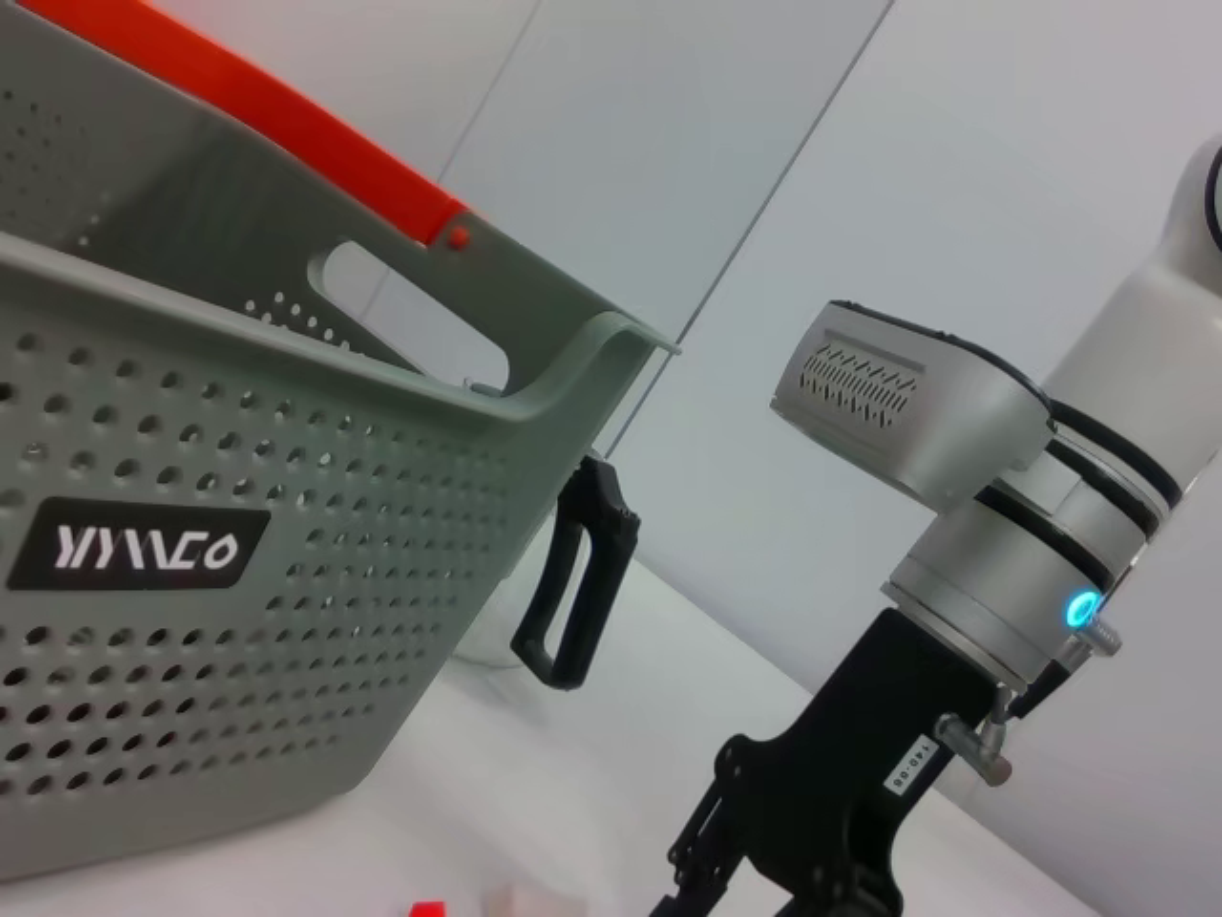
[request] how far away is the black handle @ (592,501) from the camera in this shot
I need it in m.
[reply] It's about 0.545 m away.
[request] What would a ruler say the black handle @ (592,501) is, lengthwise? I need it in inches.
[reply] close to 4.2 in
